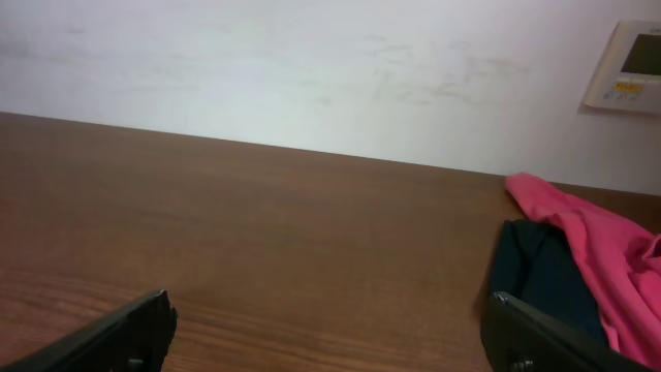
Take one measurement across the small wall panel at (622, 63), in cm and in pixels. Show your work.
True span ≈ 14.7 cm
Edges: (622, 21), (622, 114)
Apparent span = 114 − 21 = 93 px
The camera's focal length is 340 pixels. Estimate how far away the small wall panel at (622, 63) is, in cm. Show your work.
Depth = focal length × true span ÷ apparent span = 340 × 14.7 ÷ 93 = 53.7 cm
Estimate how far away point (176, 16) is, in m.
0.566
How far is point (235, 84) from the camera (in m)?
0.607
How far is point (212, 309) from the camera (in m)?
0.303
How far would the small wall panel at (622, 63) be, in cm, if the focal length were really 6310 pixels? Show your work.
Depth = focal length × true span ÷ apparent span = 6310 × 14.7 ÷ 93 = 997.4 cm
